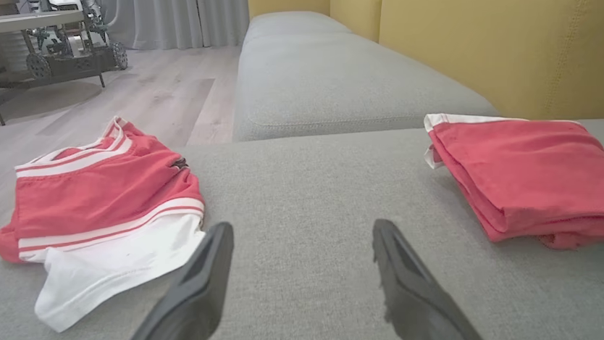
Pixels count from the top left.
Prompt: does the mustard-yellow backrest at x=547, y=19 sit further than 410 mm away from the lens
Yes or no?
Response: Yes

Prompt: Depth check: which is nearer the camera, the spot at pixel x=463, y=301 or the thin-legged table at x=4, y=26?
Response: The spot at pixel x=463, y=301

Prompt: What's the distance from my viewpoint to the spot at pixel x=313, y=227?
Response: Approximately 318 mm

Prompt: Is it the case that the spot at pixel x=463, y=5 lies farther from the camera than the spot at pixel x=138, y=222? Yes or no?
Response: Yes

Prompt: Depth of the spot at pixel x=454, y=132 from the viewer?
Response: Approximately 347 mm

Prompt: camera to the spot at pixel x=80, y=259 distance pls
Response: Approximately 262 mm

